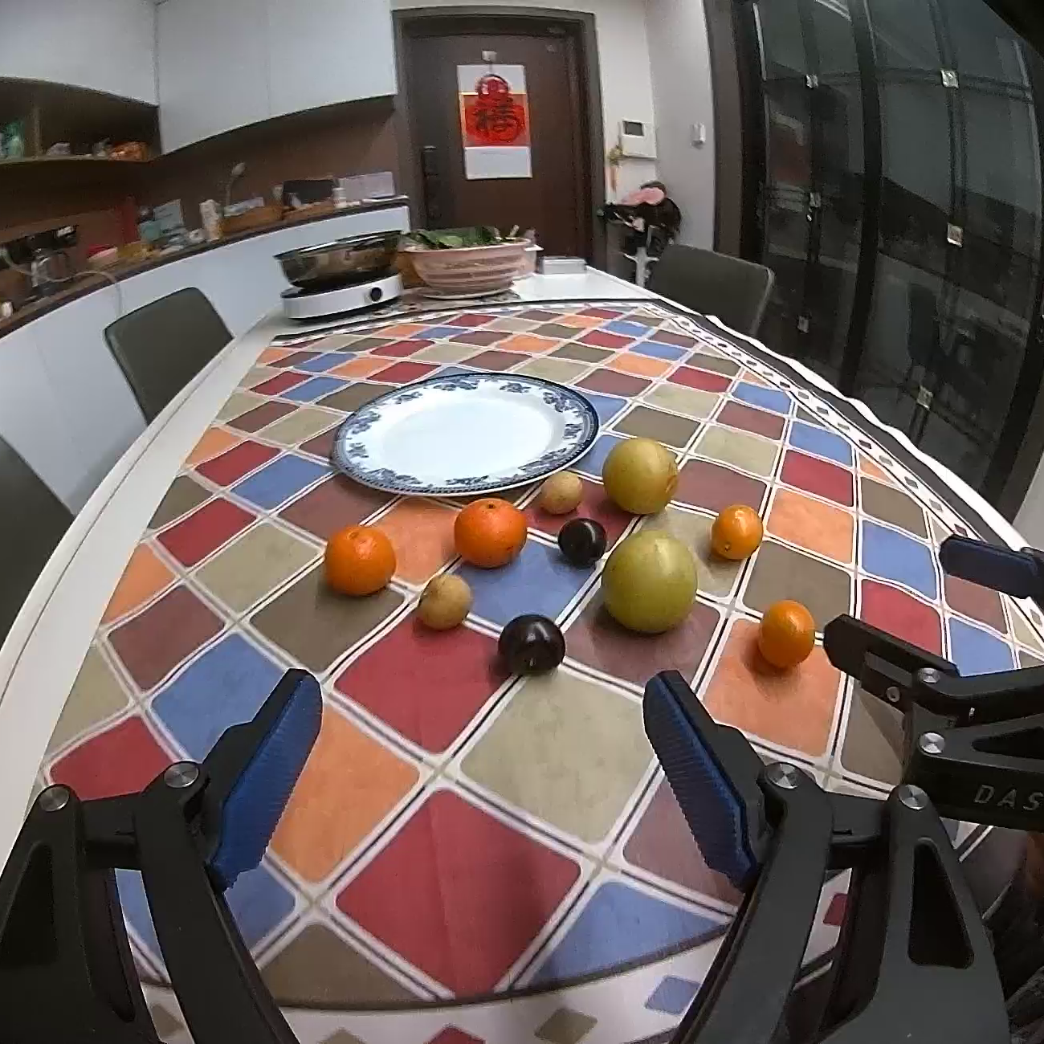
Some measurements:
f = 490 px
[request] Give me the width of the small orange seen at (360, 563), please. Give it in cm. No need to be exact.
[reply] Approx. 4 cm
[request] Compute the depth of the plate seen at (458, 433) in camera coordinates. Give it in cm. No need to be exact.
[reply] Approx. 40 cm
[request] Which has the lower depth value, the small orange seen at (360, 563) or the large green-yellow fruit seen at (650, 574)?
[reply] The large green-yellow fruit
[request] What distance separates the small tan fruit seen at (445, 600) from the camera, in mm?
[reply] Approx. 235 mm
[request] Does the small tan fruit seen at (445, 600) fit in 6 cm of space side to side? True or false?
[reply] True
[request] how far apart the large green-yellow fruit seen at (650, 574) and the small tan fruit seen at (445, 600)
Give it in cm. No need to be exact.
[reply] Approx. 10 cm
